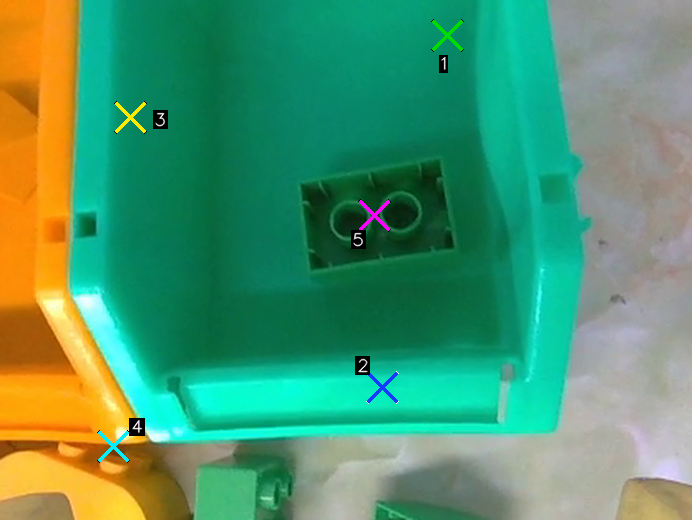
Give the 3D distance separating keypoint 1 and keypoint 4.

0.186 m

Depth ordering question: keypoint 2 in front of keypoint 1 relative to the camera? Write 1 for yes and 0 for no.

1

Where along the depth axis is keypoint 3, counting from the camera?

0.177 m

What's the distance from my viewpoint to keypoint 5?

0.211 m

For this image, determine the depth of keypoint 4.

0.216 m

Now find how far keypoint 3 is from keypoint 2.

0.102 m

